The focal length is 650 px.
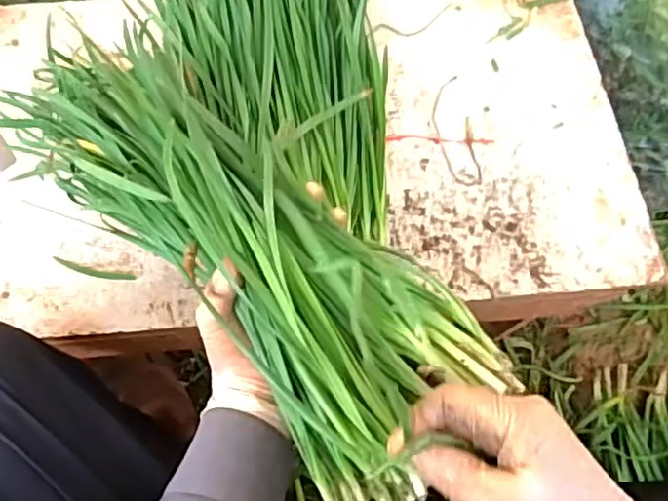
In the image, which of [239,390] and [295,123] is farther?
[295,123]

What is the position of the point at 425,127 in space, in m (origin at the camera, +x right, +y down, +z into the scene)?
(0.095, -0.132, 0.717)

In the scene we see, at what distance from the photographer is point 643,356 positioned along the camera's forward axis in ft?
3.301

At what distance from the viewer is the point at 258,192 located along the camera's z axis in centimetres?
48.5

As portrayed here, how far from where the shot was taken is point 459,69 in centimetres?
74.8

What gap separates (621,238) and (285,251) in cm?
40.0

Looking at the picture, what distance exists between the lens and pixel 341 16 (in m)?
0.724

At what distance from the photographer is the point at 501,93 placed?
0.748 m

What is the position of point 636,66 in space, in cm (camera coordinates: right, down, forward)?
(34.8, -21.5, 82.5)

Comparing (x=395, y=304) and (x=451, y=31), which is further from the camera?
(x=451, y=31)

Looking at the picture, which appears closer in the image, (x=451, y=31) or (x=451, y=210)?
(x=451, y=210)

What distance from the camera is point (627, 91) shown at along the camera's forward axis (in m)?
0.857

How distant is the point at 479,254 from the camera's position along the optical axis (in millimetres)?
672

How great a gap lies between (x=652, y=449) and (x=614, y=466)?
0.197ft

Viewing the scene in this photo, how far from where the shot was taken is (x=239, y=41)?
2.237 ft

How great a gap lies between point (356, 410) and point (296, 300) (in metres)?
0.081

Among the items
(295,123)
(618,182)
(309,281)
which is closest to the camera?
(309,281)

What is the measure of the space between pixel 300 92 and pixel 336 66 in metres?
0.056

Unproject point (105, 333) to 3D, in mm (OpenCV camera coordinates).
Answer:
(-216, 79, 590)

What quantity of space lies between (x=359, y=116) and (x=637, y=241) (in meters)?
0.302

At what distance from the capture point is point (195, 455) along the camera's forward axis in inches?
18.06

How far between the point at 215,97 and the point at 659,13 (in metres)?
0.476

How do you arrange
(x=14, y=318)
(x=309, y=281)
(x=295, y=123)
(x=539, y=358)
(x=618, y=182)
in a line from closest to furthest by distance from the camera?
(x=309, y=281) < (x=14, y=318) < (x=295, y=123) < (x=618, y=182) < (x=539, y=358)
